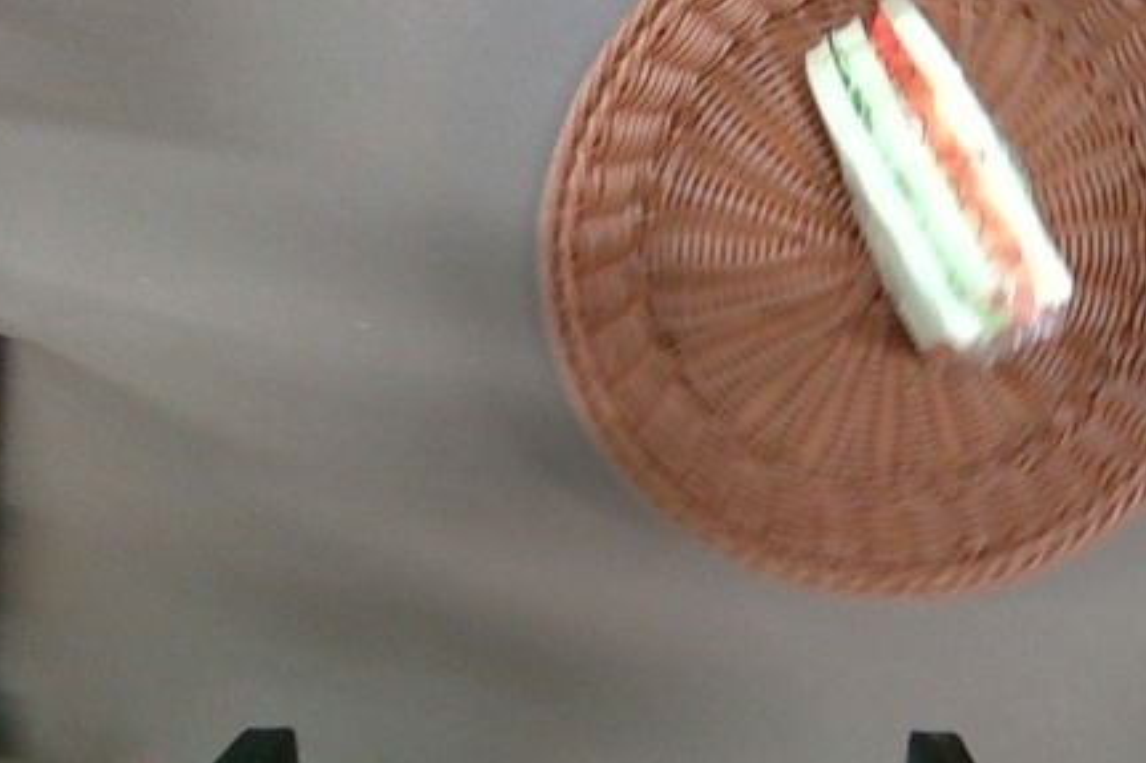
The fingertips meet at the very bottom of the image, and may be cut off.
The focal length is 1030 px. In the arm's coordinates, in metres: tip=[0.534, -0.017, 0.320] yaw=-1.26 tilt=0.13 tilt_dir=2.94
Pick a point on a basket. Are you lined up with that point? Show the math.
Basket: pixel (708, 429)
Where the gripper would land: (699, 340)
Gap right in the picture ≈ 0.005 m
Gap up in the picture ≈ -0.040 m
Picture right, in the arm's axes = (cos(yaw), sin(yaw)) = (cos(-1.26), sin(-1.26)) = (0.306, -0.952)
Picture up, in the arm's axes = (-sin(yaw), cos(yaw)) = (0.952, 0.306)
Move = gap right × picture right + gap up × picture up = 0.005 × (0.306, -0.952) + (-0.040) × (0.952, 0.306) = (-0.037, -0.017) m
Goal = tip + move = (0.534, -0.017) + (-0.037, -0.017) = (0.497, -0.034) m
Length of the move = √((-0.037)² + (-0.017)²) = 0.041 m
Lined up (within 0.02 m)? 0.041 ≥ 0.02, so no
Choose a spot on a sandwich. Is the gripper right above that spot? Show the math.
Sandwich: pixel (937, 174)
Where the gripper would land: (699, 340)
Gap right in the picture ≈ 0.089 m
Gap up in the picture ≈ 0.077 m
Picture right, in the arm's axes = (cos(yaw), sin(yaw)) = (cos(-1.26), sin(-1.26)) = (0.306, -0.952)
Picture up, in the arm's axes = (-sin(yaw), cos(yaw)) = (0.952, 0.306)
Move = gap right × picture right + gap up × picture up = 0.089 × (0.306, -0.952) + 0.077 × (0.952, 0.306) = (0.101, -0.061) m
Goal = tip + move = (0.534, -0.017) + (0.101, -0.061) = (0.635, -0.078) m
Length of the move = √(0.101² + (-0.061)²) = 0.118 m
Lined up (within 0.02 m)? 0.118 ≥ 0.02, so no
